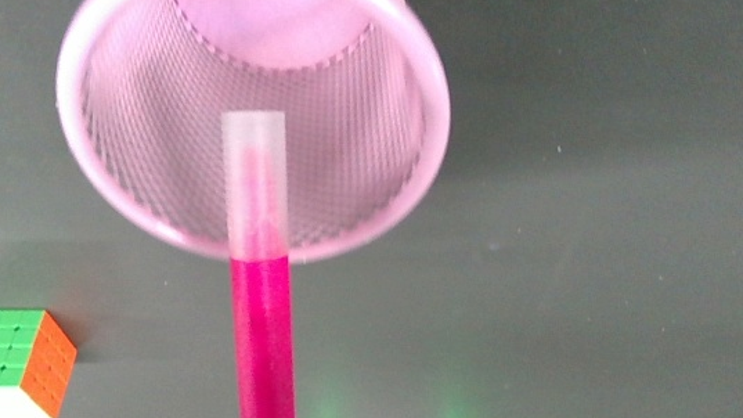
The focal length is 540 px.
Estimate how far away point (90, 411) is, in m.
0.52
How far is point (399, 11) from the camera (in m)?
0.10
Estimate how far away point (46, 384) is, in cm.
37.0
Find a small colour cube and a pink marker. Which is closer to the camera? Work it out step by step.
Small colour cube: pixel (6, 361), depth ≈ 34.7 cm
Pink marker: pixel (252, 133), depth ≈ 11.7 cm
Depths: 11.7 < 34.7
Closer: pink marker
